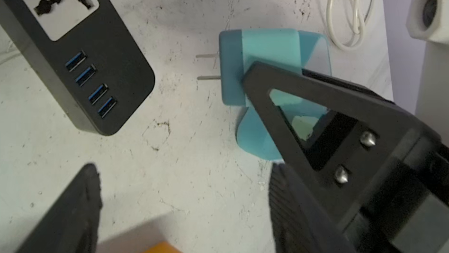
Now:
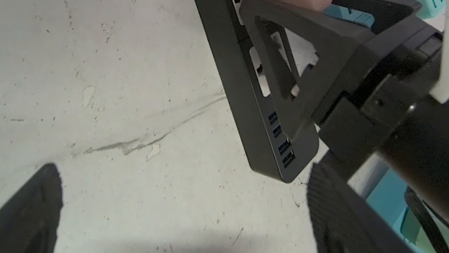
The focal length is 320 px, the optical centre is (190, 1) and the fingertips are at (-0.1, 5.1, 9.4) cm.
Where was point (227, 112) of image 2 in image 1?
[26, 72]
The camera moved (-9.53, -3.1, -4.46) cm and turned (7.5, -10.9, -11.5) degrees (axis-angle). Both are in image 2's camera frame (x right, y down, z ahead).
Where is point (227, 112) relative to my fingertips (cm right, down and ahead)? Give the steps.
Match in image 1: (26, 72)
Lens distortion: small
With the camera's turn undone = (26, 72) rotated by (-7.5, 10.9, 11.5) degrees = (79, 83)
Shift in x = 79 - 227 = -148 px
Pixels from centre = 79 - 190 = -111 px
Depth = (focal length * move right - pixels from centre * move ahead) / shift = (320 * (-9.53) - (-111) * (-4.46)) / (-148) = (-3049.6 - 495.06) / (-148) = -3544.66 / (-148) = 24.0 cm
Right of the camera ≈ 2.8 cm
Down from the camera ≈ 7.8 cm
Offset = (right, down, depth) - fingertips = (2.8, 7.8, 24.0) - (-0.1, 5.1, 9.4) = (2.9, 2.7, 14.6) cm
Between the fingers? no
